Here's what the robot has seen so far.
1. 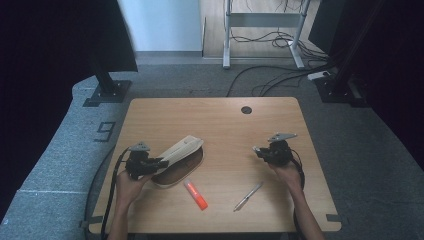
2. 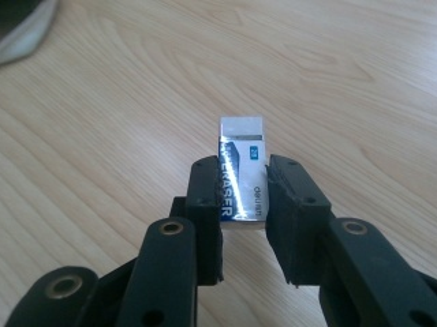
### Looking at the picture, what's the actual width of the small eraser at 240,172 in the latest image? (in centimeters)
~1.4 centimeters

